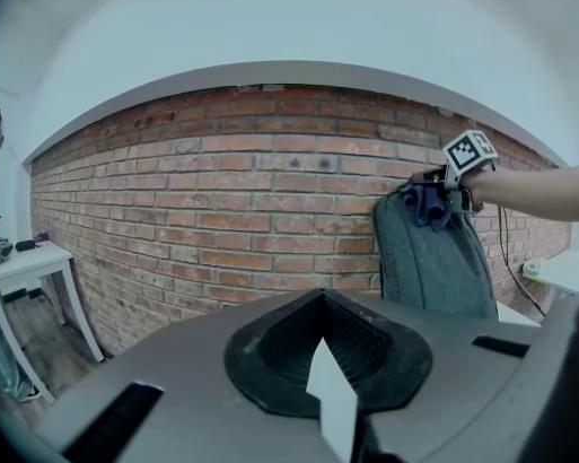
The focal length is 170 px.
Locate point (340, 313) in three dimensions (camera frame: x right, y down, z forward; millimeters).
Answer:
(28, 47, 91)

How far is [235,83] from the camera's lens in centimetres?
37.7

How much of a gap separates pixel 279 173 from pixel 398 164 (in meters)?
0.363

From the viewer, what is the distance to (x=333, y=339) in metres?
0.101

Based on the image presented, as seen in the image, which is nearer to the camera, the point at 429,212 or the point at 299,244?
the point at 429,212

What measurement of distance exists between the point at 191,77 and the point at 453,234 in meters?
0.782

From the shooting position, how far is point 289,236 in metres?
0.489

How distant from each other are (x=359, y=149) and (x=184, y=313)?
82.2cm

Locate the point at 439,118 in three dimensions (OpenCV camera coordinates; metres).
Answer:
(0.510, -0.384, 0.364)

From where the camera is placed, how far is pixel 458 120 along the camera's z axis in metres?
0.351

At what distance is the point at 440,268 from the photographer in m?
0.242

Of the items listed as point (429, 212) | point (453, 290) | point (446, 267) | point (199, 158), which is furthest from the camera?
point (199, 158)

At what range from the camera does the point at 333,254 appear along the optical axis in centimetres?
48.4

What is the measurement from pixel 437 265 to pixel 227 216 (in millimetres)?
534

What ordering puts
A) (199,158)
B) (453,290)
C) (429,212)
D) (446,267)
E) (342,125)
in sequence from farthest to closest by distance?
(199,158), (342,125), (429,212), (446,267), (453,290)

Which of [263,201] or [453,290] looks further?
[263,201]

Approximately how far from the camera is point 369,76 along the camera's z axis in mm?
289

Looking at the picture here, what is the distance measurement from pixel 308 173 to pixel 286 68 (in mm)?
286

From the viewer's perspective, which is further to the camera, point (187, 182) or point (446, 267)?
point (187, 182)

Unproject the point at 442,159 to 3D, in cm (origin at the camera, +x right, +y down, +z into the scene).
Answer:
(50.8, -22.9, 39.3)

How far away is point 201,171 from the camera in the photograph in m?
0.487

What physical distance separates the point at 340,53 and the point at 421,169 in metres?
0.413

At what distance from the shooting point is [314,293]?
105mm
